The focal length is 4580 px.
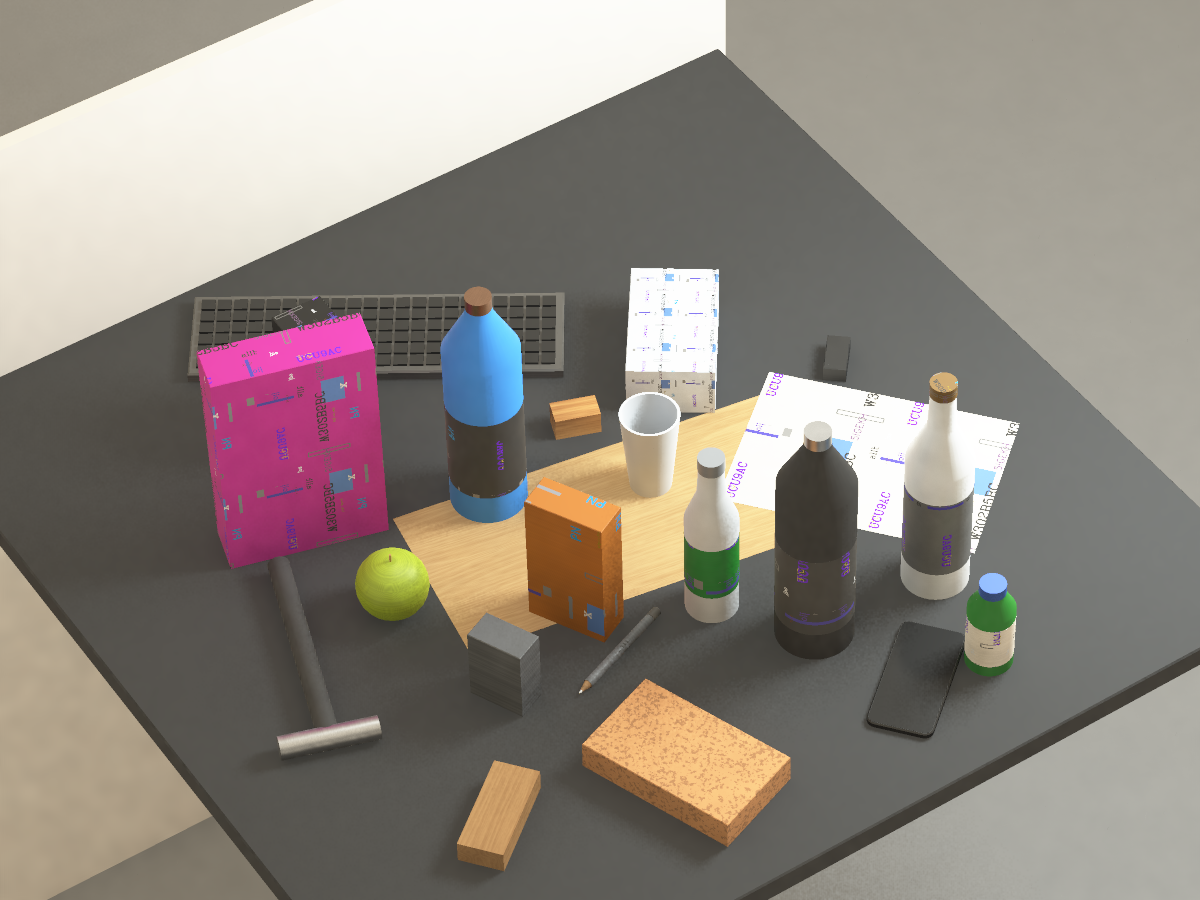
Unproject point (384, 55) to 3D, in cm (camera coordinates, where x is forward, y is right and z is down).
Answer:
(534.5, -25.2, -46.1)

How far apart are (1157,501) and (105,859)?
1599 millimetres

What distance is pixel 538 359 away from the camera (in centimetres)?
528.4

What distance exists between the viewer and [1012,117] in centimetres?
697.4

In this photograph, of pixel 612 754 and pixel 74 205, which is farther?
pixel 74 205

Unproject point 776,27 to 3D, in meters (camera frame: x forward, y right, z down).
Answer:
(7.130, 0.275, -0.658)

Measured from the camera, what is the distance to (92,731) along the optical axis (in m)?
5.801

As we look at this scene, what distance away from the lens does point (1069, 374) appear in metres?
6.588

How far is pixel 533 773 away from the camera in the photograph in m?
4.840

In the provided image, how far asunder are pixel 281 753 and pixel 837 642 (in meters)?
0.615

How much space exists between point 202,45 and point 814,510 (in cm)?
256.4

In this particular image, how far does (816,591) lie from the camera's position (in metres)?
4.899

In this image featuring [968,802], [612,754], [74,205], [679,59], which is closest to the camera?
[612,754]

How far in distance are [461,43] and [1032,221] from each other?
5.333ft

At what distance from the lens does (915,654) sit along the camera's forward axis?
16.303ft

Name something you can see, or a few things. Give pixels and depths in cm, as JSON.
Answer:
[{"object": "box", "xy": [294, 439], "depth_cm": 497.7}, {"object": "cup", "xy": [650, 441], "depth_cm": 507.2}]

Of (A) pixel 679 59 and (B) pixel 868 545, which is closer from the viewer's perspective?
(B) pixel 868 545

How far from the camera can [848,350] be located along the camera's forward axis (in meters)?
5.279
